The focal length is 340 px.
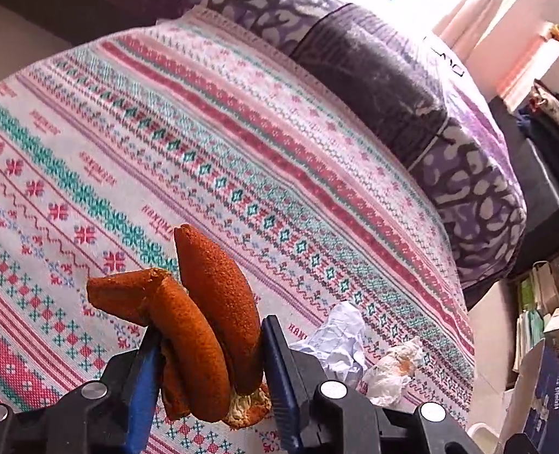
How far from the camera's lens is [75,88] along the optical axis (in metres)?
0.255

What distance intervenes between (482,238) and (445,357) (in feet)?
0.951

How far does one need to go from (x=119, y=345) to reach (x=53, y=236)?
0.284ft

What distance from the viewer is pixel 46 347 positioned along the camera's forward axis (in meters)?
0.152

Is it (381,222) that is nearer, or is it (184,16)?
(381,222)

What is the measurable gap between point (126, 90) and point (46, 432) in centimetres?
31.4

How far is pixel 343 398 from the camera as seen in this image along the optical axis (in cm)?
7.2

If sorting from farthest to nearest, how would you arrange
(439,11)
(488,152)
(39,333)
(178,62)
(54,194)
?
(439,11) → (488,152) → (178,62) → (54,194) → (39,333)

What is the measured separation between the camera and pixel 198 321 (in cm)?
9.4

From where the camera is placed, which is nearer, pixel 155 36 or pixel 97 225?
pixel 97 225

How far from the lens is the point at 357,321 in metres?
0.232

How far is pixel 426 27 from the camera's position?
1.984 m

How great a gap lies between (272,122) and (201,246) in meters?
0.268

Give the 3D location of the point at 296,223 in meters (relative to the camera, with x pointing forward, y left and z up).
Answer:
(0.305, -0.016, 0.003)

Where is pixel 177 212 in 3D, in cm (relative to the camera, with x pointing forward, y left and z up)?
(24.9, 7.7, 1.2)

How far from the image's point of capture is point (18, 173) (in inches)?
7.58

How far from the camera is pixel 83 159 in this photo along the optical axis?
0.228m

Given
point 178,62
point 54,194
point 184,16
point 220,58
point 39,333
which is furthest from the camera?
point 184,16

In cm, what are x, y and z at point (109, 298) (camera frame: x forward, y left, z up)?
(10.5, 5.9, -2.5)

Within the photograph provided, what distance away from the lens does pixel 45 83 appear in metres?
0.242

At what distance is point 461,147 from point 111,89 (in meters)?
0.521

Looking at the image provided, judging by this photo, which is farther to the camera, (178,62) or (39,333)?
(178,62)

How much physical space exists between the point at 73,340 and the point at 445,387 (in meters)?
0.352
